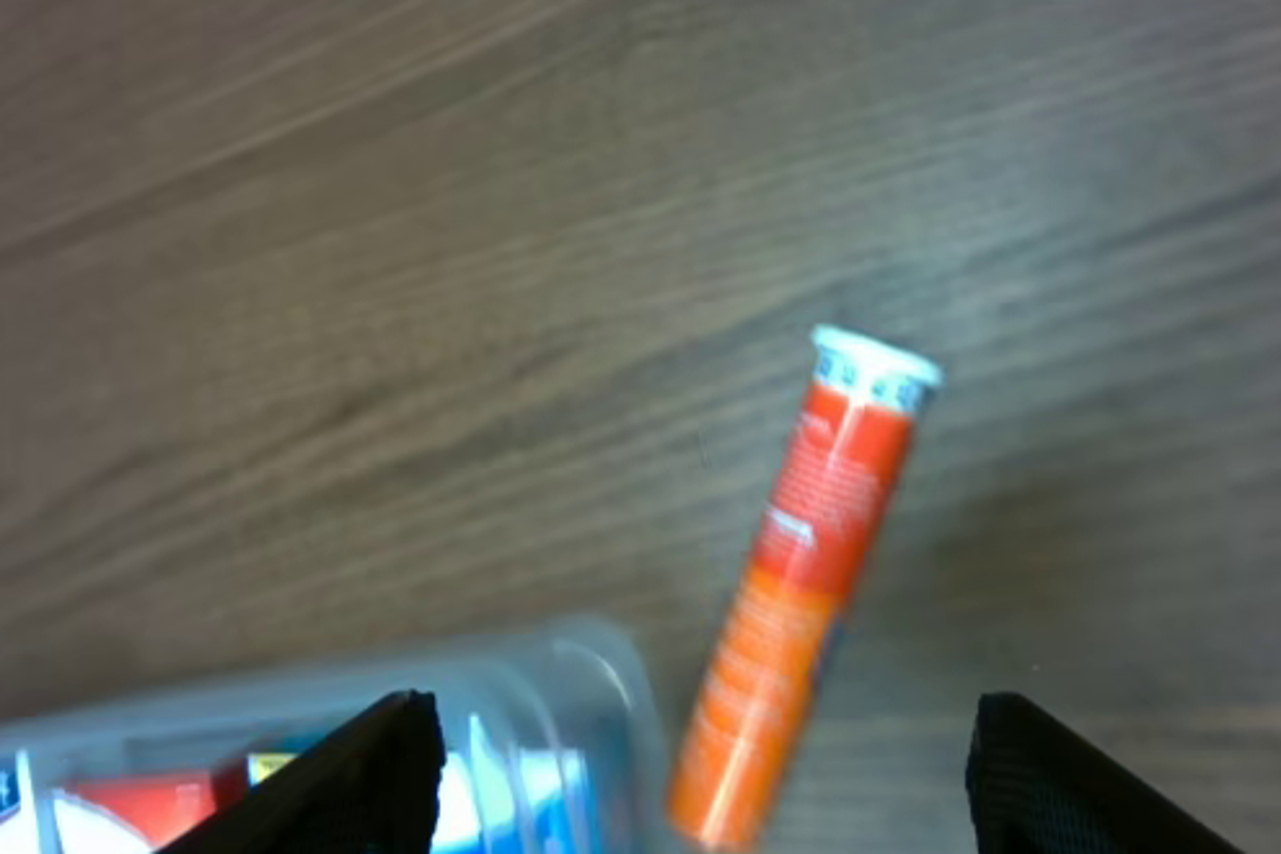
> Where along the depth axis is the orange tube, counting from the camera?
About 19.7 cm
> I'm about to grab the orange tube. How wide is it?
About 2.6 cm
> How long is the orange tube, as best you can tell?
About 13.8 cm
